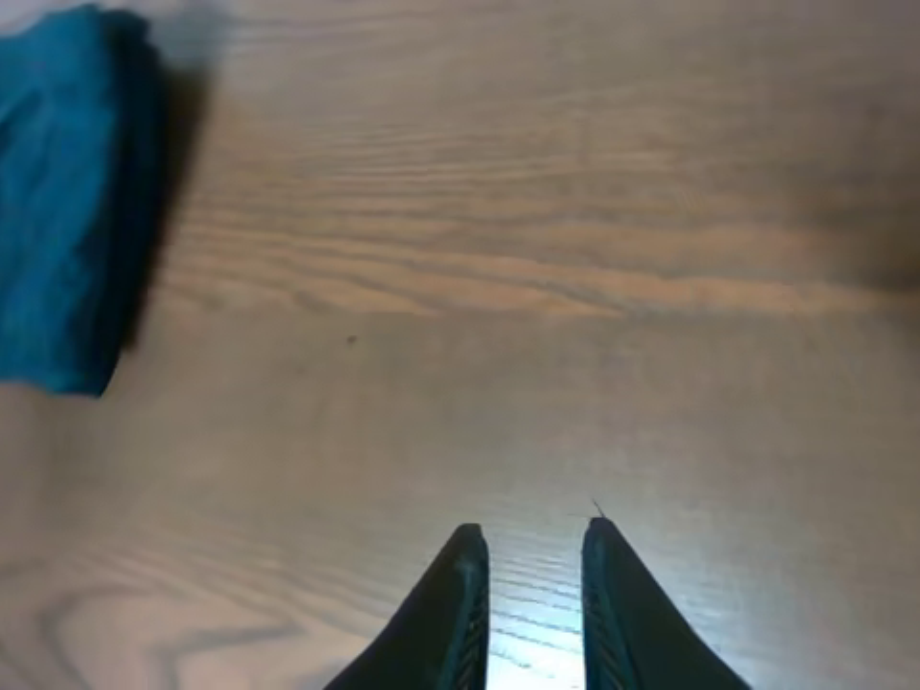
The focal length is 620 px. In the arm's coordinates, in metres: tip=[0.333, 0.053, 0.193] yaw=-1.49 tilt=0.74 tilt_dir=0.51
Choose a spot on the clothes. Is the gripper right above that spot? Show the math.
Clothes: pixel (29, 192)
Spot straight below the gripper: (695, 518)
Offset right in the picture ≈ -0.382 m
Offset up in the picture ≈ 0.189 m
Picture right, in the arm's axes = (cos(yaw), sin(yaw)) = (cos(-1.49), sin(-1.49)) = (0.081, -0.997)
Picture up, in the arm's axes = (-sin(yaw), cos(yaw)) = (0.997, 0.081)
Move = offset right × picture right + offset up × picture up = -0.382 × (0.081, -0.997) + 0.189 × (0.997, 0.081) = (0.157, 0.396) m
Goal = tip + move = (0.333, 0.053) + (0.157, 0.396) = (0.490, 0.449) m
Length of the move = √(0.157² + 0.396²) = 0.426 m
Lined up (within 0.02 m)? 0.426 ≥ 0.02, so no
